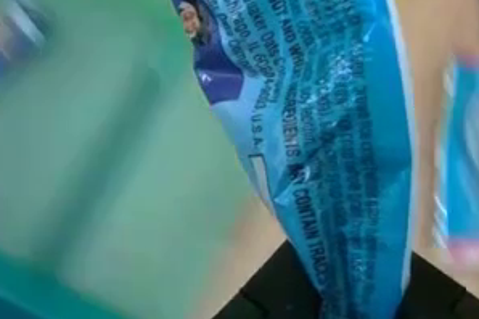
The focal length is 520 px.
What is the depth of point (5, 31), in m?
0.318
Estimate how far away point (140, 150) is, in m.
0.328
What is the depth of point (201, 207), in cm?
32.3
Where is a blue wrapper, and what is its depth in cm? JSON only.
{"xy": [465, 231], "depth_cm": 31.1}
